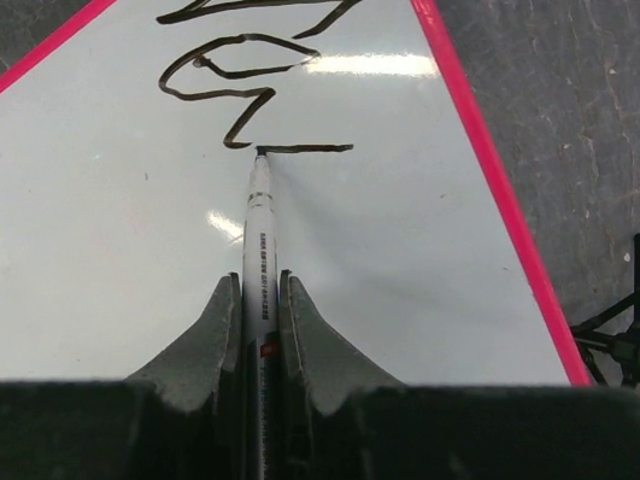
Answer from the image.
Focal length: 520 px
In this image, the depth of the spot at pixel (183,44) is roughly 183 mm.
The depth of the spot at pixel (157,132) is 198 mm.
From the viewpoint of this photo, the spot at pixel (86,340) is 248 mm away.
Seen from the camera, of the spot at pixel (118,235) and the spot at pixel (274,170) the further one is the spot at pixel (118,235).
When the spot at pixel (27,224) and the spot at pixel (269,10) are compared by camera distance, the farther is the spot at pixel (27,224).
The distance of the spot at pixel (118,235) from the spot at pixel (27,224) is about 53 mm.
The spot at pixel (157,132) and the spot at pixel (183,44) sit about 35 mm from each other.
